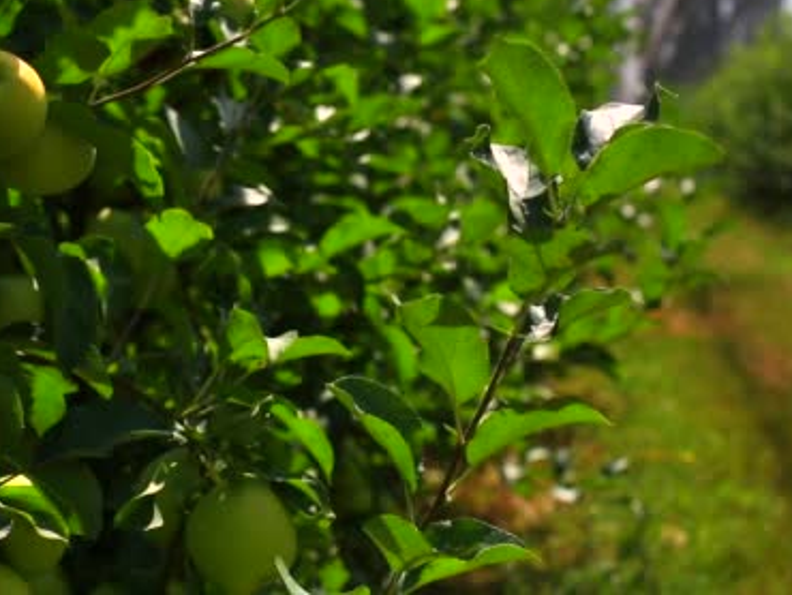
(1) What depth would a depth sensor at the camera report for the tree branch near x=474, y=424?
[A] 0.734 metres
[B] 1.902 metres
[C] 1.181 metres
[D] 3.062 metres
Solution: [C] 1.181 metres
